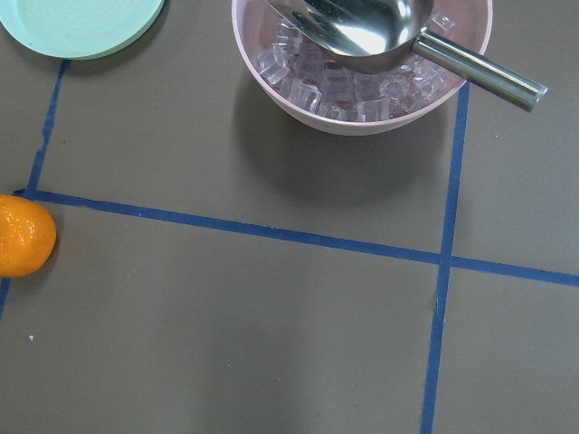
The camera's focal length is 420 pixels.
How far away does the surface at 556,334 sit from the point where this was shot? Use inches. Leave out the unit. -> 14.6
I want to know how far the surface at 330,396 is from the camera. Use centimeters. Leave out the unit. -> 36.9
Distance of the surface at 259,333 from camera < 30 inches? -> Yes
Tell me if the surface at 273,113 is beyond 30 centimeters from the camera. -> Yes
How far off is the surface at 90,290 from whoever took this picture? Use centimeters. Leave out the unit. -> 39.2
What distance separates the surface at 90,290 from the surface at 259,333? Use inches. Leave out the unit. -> 6.4
